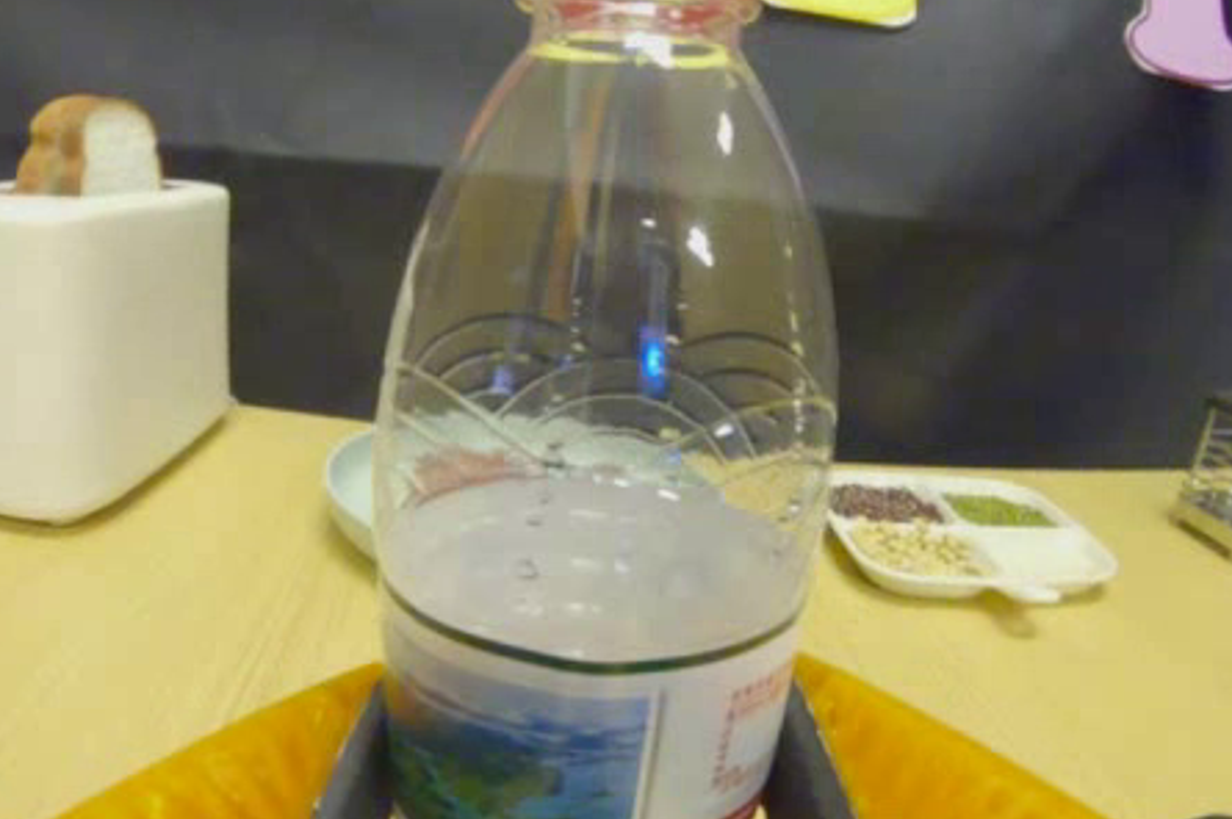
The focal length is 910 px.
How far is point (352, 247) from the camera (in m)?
0.60
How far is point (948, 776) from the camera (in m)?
0.10
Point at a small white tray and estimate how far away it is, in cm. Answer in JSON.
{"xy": [1047, 560], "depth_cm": 41.6}
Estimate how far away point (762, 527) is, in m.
0.10
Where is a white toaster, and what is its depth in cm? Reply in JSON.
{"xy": [51, 291], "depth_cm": 33.7}
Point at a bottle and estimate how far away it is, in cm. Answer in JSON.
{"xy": [616, 374], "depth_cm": 9.8}
